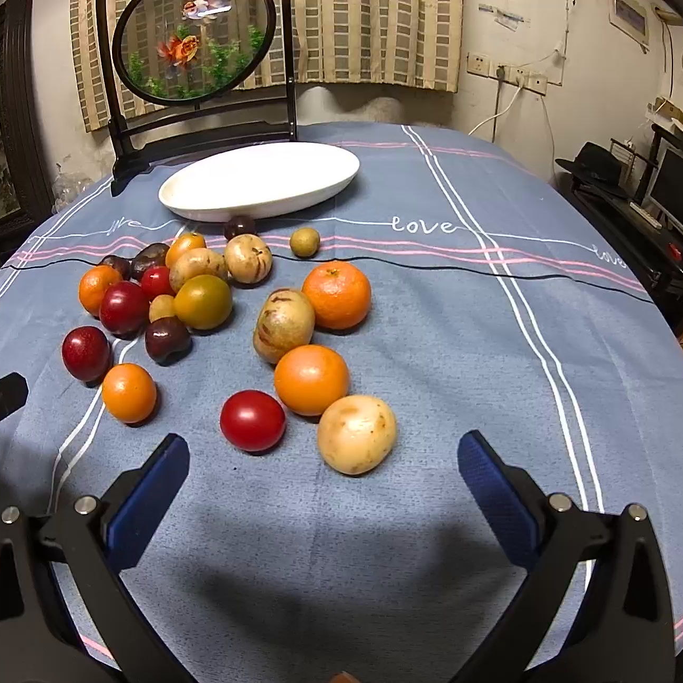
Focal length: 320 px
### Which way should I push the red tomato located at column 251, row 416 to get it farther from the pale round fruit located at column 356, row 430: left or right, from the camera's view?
left

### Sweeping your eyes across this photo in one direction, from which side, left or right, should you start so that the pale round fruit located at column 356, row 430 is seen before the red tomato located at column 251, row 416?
right

